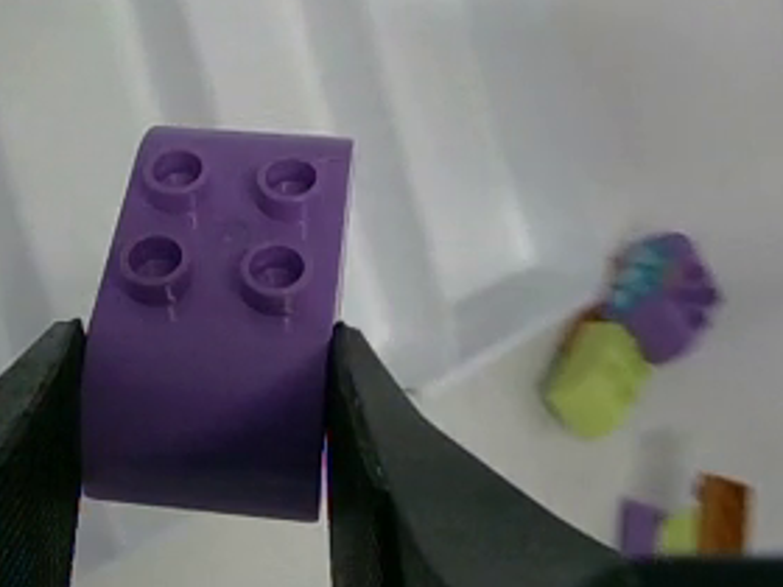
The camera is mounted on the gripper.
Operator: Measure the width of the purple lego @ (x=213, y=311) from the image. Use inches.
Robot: 1.2 inches
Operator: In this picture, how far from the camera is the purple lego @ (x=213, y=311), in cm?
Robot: 14.2 centimetres
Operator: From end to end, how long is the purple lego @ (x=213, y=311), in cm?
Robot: 5.3 centimetres
